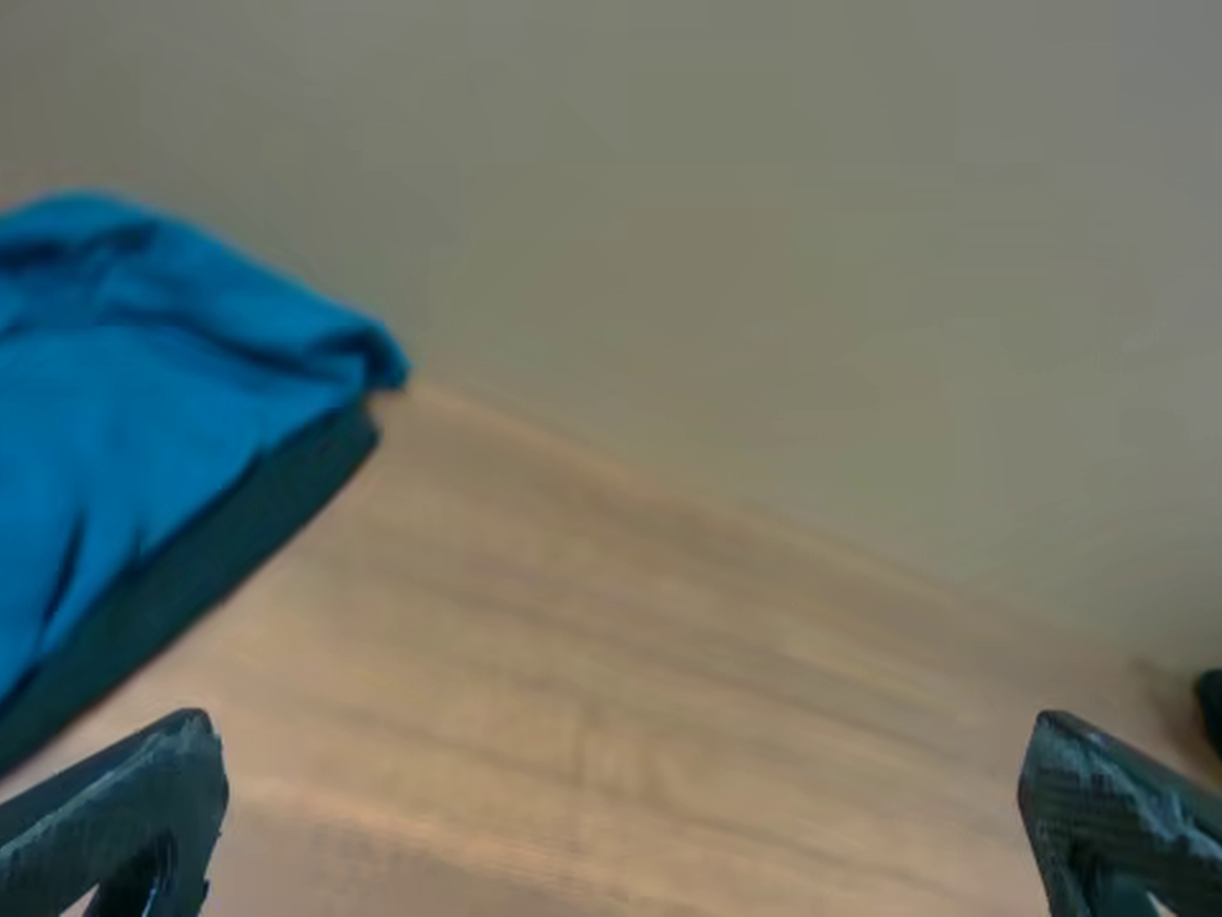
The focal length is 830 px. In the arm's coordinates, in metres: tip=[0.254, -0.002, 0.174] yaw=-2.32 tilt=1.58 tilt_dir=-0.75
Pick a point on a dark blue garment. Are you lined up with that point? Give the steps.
Dark blue garment: at (72, 360)
Spot straight below the gripper: below the picture
Offset right in the picture ≈ -0.228 m
Offset up in the picture ≈ 0.325 m
Picture right, in the arm's axes = (cos(yaw), sin(yaw)) = (cos(-2.32), sin(-2.32)) = (-0.681, -0.732)
Picture up, in the arm's axes = (-sin(yaw), cos(yaw)) = (0.732, -0.681)
Move = offset right × picture right + offset up × picture up = -0.228 × (-0.681, -0.732) + 0.325 × (0.732, -0.681) = (0.393, -0.054) m
New position = tip + move = (0.254, -0.002) + (0.393, -0.054) = (0.647, -0.056) m
Distance to move = √(0.393² + (-0.054)²) = 0.397 m
Lined up (within 0.02 m)? 0.397 ≥ 0.02, so no
